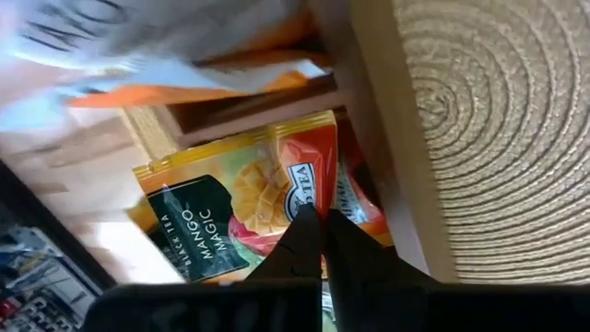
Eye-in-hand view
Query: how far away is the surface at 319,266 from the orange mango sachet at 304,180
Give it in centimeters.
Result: About 4 centimetres
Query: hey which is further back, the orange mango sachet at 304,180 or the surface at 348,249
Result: The orange mango sachet at 304,180
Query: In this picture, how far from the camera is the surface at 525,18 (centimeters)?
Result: About 10 centimetres
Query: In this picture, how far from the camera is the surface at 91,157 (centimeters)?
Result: About 25 centimetres
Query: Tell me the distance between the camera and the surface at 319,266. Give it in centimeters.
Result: About 7 centimetres
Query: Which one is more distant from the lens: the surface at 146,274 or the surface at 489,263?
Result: The surface at 146,274
